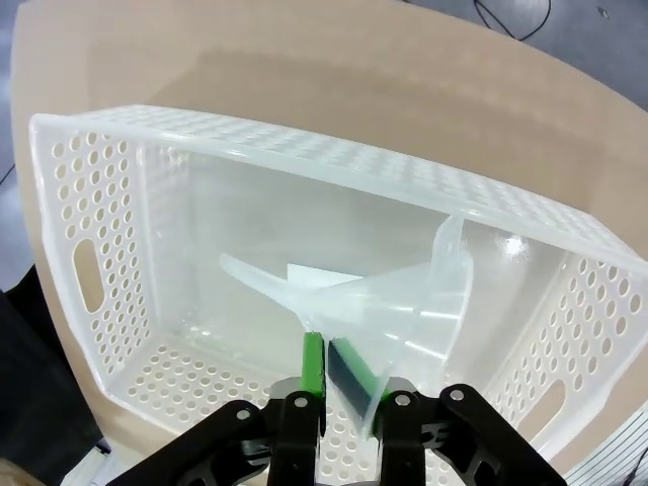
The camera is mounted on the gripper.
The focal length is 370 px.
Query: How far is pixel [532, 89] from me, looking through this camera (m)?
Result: 0.136 m.
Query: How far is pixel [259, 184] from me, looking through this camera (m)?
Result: 0.197 m.
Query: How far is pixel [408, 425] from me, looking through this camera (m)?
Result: 0.085 m.
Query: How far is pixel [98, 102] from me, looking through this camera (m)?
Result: 0.196 m.
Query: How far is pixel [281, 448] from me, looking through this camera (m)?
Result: 0.077 m.
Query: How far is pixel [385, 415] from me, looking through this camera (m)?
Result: 0.092 m.
